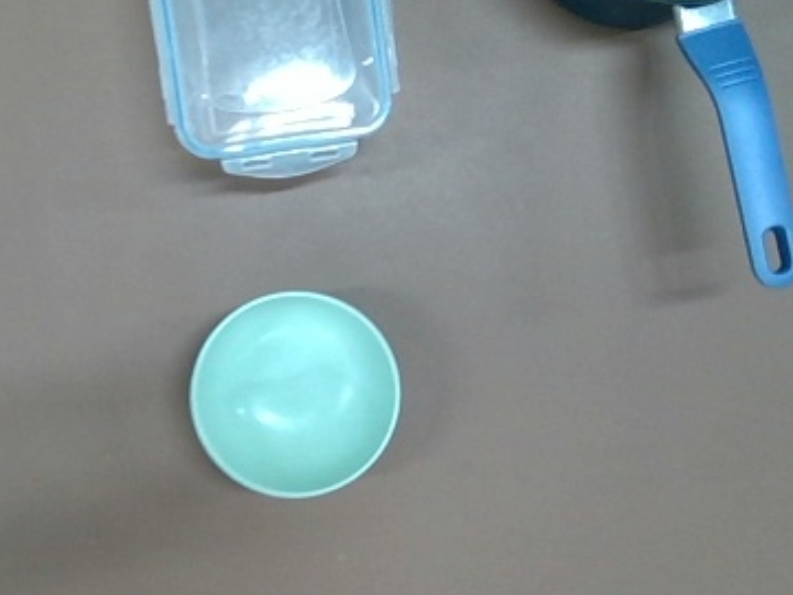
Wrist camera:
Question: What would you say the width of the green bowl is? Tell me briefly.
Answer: Side to side, the width of the green bowl is about 140 mm.

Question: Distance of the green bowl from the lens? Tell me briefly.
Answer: The camera is separated from the green bowl by 590 mm.

